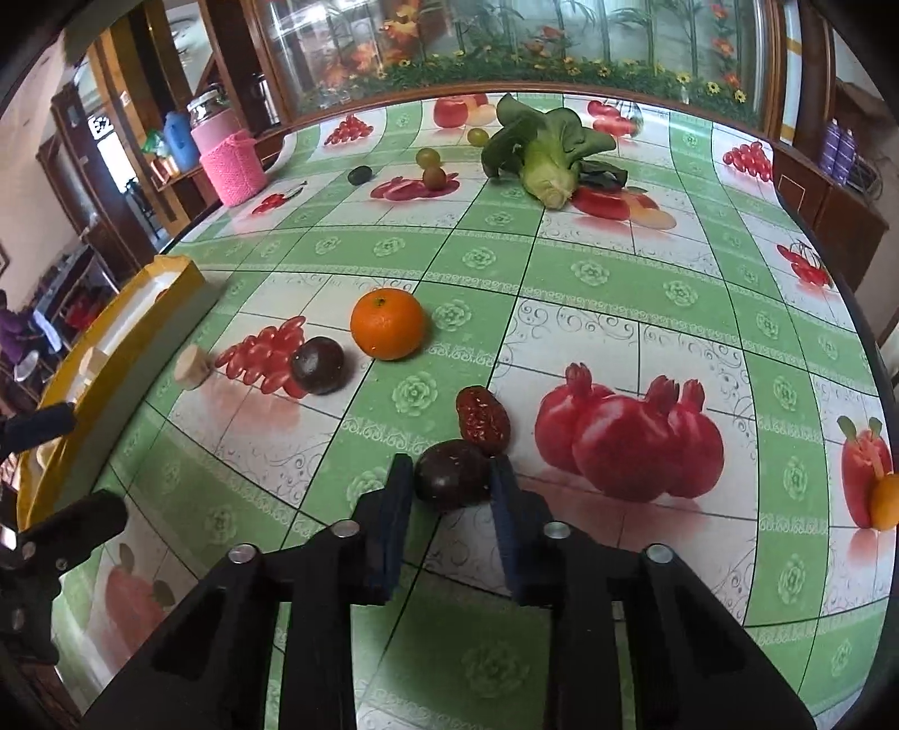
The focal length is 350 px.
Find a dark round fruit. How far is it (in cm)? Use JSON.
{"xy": [450, 475], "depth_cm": 11.1}
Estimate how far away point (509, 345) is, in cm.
16.3
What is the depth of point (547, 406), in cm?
14.1
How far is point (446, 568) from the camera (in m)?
0.110
